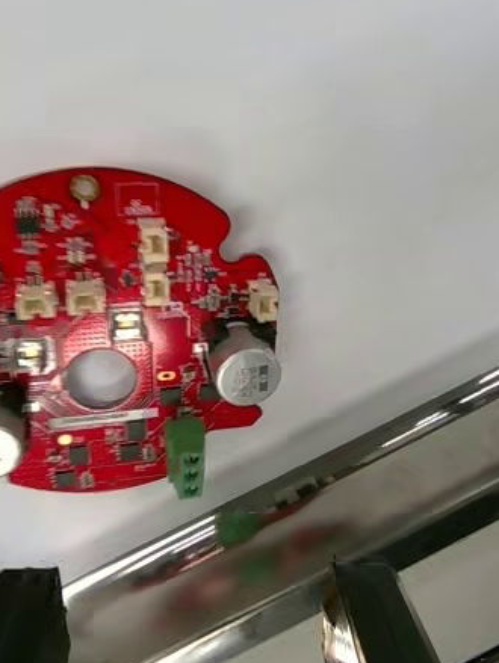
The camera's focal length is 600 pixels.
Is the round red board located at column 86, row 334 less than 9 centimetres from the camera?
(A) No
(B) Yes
A

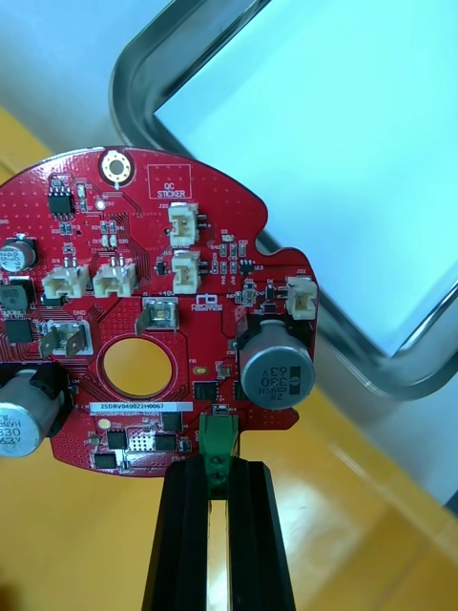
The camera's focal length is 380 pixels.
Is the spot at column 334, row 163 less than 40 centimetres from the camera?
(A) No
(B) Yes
B

